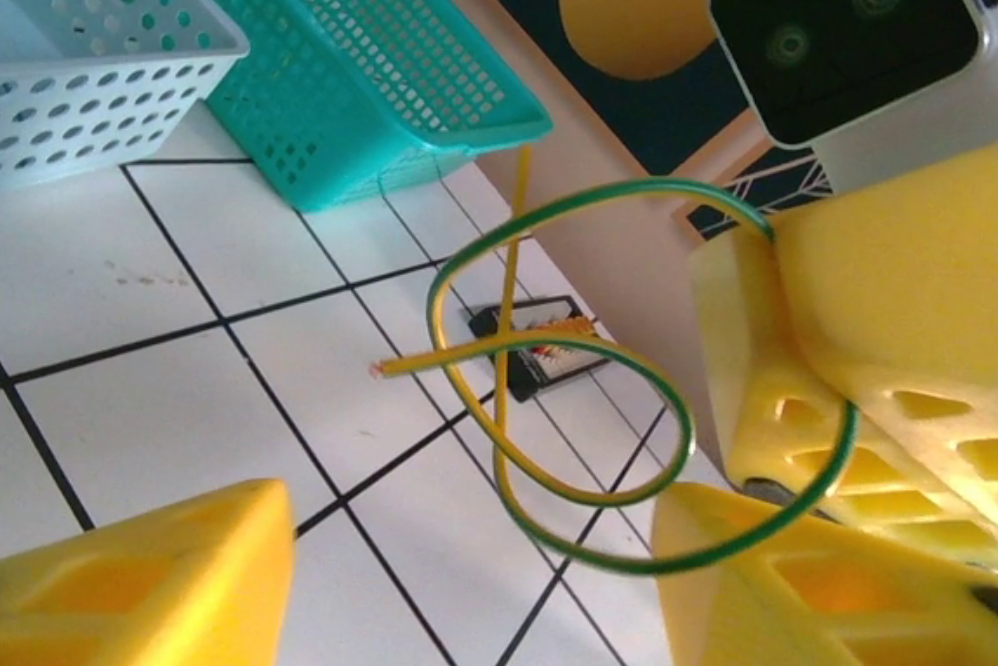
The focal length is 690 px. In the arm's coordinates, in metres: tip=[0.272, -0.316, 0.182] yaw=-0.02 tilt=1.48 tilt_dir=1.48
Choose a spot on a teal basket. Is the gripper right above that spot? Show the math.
Teal basket: at (367, 91)
Spot straight below the gripper: (469, 515)
Offset right in the image ≈ -0.014 m
Offset up in the image ≈ 0.273 m
Image right, in the arm's axes = (cos(yaw), sin(yaw)) = (cos(-0.02), sin(-0.02)) = (1.000, -0.020)
Image up, in the arm's axes = (-sin(yaw), cos(yaw)) = (0.020, 1.000)
Move = offset right · image right + offset up · image up = -0.014 · (1.000, -0.020) + 0.273 · (0.020, 1.000) = (-0.009, 0.273) m
Goal = tip + move = (0.272, -0.316) + (-0.009, 0.273) = (0.263, -0.043) m
Distance to move = √((-0.009)² + 0.273²) = 0.273 m
Lined up (within 0.02 m)? 0.273 ≥ 0.02, so no
